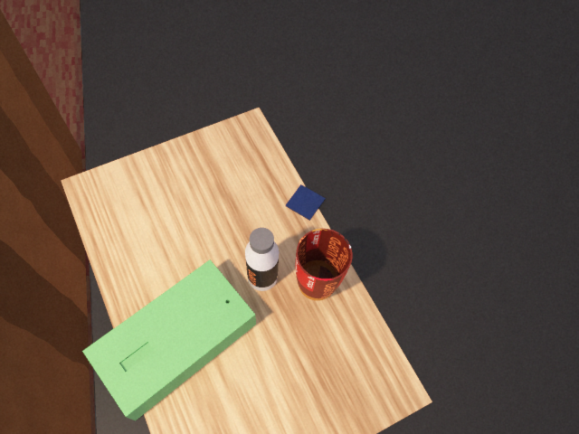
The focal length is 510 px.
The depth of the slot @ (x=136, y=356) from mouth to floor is 0.4 centimeters.
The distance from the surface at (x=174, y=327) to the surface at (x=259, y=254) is 14.6 centimeters.
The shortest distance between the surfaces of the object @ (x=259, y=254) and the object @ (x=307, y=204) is 9.3 centimeters.
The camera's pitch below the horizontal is 63 deg.
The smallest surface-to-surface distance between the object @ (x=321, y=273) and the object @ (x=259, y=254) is 2.2 centimeters.
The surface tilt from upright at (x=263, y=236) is 90 deg.
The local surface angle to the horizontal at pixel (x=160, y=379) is 0 deg.
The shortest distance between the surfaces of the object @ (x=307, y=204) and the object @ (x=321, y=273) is 7.2 centimeters.
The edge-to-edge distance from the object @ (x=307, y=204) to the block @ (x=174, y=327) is 15.1 centimeters.
